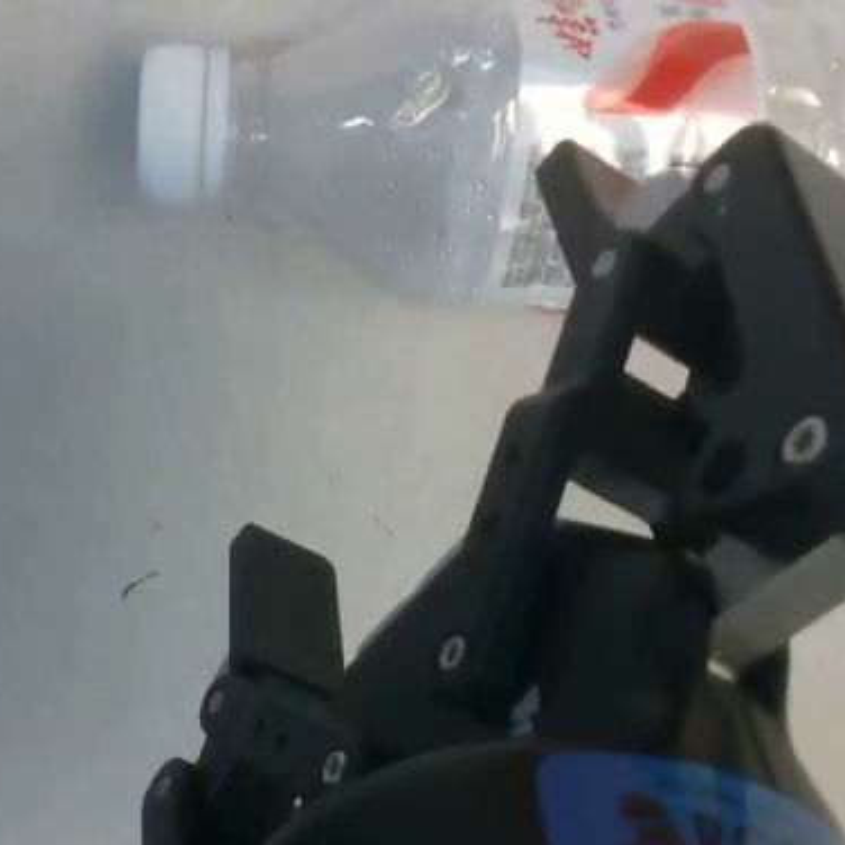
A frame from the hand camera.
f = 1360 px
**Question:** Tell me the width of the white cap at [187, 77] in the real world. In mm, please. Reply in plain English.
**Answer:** It's about 18mm across.

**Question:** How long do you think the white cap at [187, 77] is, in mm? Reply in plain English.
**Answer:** About 31mm, I think.

